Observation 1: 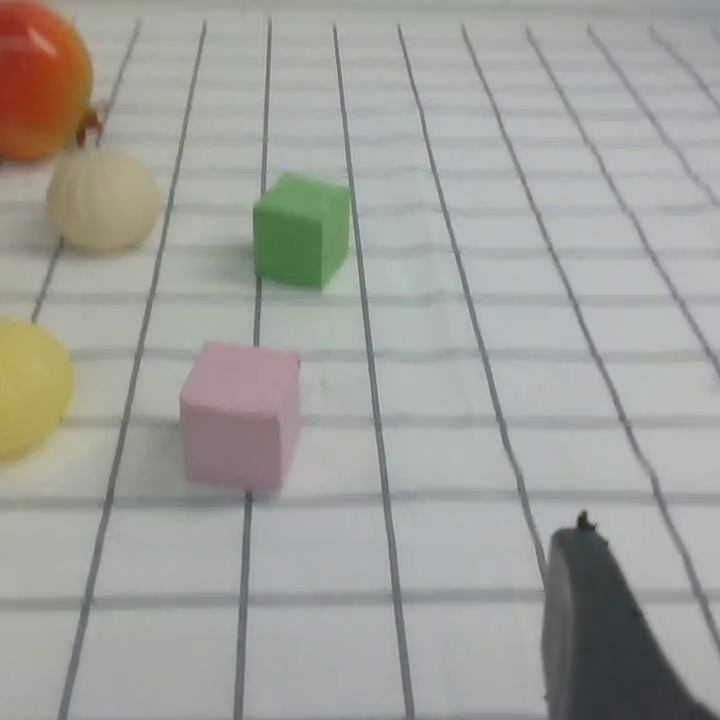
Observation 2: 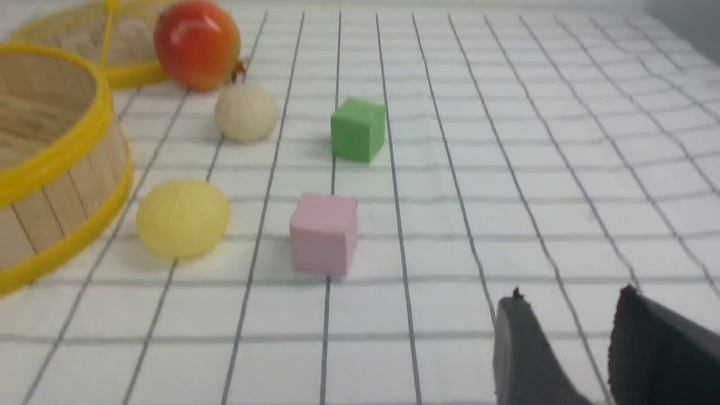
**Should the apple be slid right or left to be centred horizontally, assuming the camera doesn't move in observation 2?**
Right

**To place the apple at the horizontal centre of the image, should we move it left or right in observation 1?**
Right

